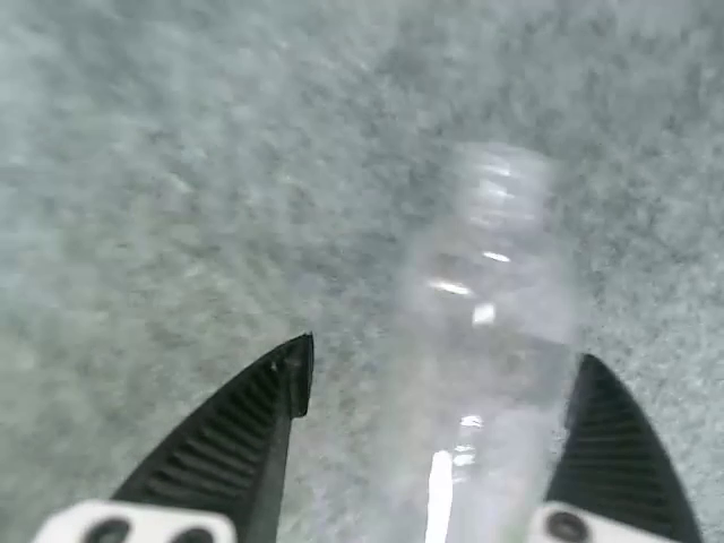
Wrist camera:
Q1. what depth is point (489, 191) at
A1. 13.4 cm.

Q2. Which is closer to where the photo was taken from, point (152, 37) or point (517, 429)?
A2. Point (152, 37).

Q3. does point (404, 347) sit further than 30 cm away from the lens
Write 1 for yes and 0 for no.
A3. 0

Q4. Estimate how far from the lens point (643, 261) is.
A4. 14.4 cm.

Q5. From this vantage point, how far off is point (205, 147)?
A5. 12.6 cm.

